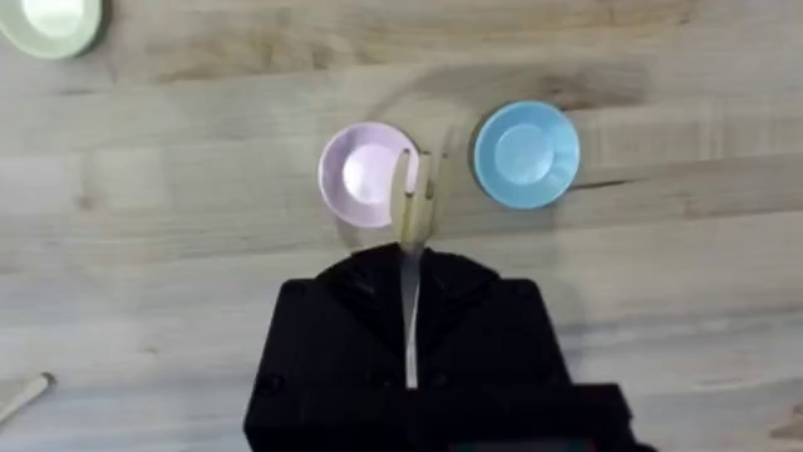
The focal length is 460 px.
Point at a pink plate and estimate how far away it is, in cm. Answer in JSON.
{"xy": [366, 146], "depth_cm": 34.7}
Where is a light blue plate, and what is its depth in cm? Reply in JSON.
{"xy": [528, 142], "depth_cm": 34.6}
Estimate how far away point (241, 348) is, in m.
0.38
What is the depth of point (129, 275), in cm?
37.1
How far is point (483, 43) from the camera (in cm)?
34.1
